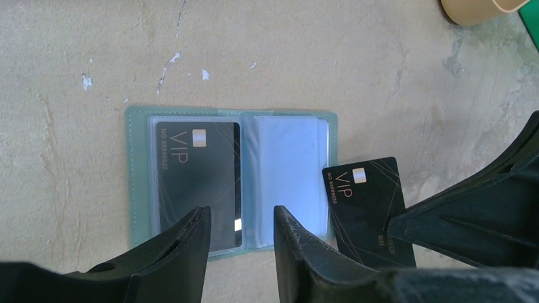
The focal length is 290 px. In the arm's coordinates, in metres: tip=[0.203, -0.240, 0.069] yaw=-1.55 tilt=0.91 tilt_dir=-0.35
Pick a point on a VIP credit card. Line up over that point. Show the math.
VIP credit card: pixel (197, 145)
Going straight down, the gripper lands at: (213, 201)
Offset right in the image ≈ -0.011 m
Offset up in the image ≈ 0.036 m
Image right, in the arm's axes = (cos(yaw), sin(yaw)) = (cos(-1.55), sin(-1.55)) = (0.021, -1.000)
Image up, in the arm's axes = (-sin(yaw), cos(yaw)) = (1.000, 0.021)
Move = offset right × image right + offset up × image up = -0.011 × (0.021, -1.000) + 0.036 × (1.000, 0.021) = (0.036, 0.012) m
New position = tip + move = (0.203, -0.240) + (0.036, 0.012) = (0.239, -0.228) m
Length of the move = √(0.036² + 0.012²) = 0.038 m
Already lined up (within 0.02 m)? 0.038 ≥ 0.02, so no
